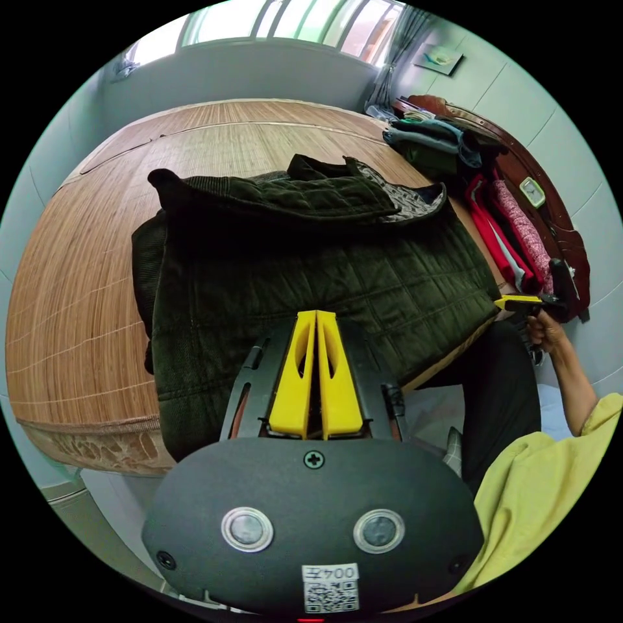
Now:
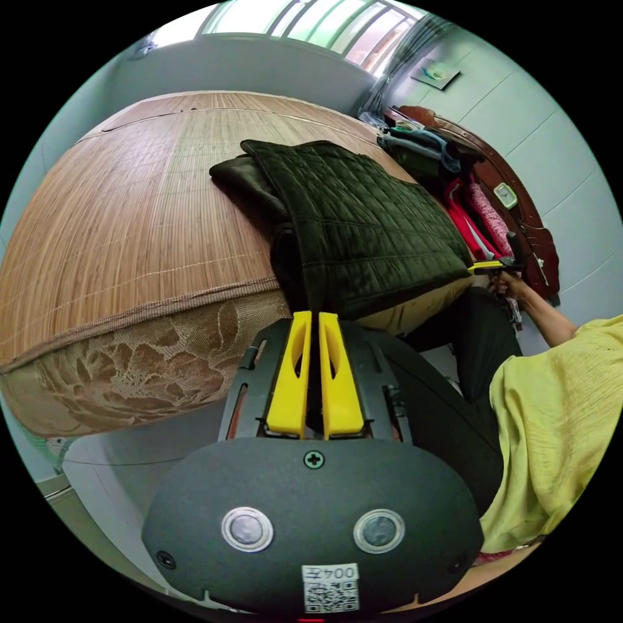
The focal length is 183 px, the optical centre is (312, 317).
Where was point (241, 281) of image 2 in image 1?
[149, 414]
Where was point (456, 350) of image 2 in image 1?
[467, 397]
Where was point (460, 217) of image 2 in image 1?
[485, 224]
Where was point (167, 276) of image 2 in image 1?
[102, 399]
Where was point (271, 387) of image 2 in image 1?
on the gripper
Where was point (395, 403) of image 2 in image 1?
on the gripper
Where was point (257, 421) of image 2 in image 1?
on the gripper
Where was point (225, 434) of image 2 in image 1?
on the gripper
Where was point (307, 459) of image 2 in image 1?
on the gripper
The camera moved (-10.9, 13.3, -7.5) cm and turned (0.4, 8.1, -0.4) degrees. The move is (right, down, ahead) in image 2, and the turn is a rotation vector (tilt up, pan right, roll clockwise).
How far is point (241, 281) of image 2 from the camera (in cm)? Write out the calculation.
In image 1: (149, 414)
Lens distortion: too large to triangulate
Depth ≈ 17.4 cm
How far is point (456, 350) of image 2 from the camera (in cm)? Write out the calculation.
In image 1: (467, 397)
Lens distortion: too large to triangulate
Depth ≈ 51.2 cm
